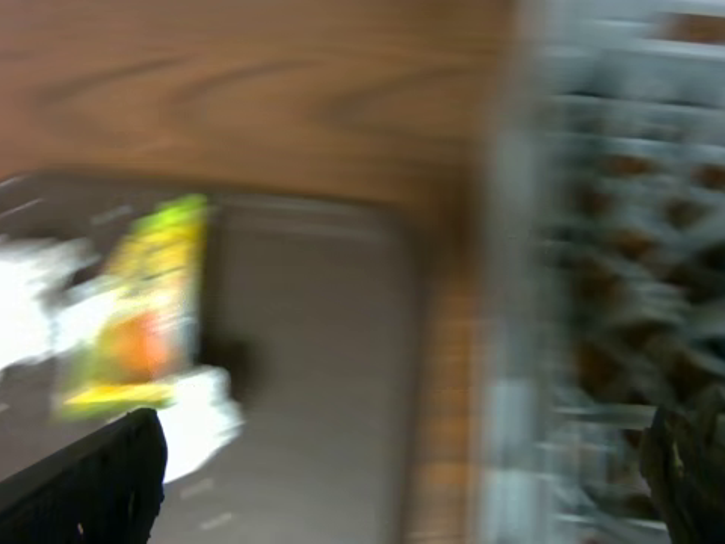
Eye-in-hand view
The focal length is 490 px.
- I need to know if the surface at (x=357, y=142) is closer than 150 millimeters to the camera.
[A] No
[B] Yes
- A
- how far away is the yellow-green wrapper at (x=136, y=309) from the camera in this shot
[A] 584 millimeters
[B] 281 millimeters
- B
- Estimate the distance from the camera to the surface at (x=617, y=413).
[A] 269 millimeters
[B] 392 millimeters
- A
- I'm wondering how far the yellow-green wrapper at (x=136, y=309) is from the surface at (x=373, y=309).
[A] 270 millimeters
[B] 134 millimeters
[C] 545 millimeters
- B
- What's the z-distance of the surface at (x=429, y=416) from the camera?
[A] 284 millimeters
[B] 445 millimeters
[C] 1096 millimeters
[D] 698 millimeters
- A
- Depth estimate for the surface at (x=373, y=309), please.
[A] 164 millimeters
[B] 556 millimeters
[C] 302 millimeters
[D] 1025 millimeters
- C
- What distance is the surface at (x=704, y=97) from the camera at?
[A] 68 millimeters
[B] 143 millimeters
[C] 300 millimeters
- C
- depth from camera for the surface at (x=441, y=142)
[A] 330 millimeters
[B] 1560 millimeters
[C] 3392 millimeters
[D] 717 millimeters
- A
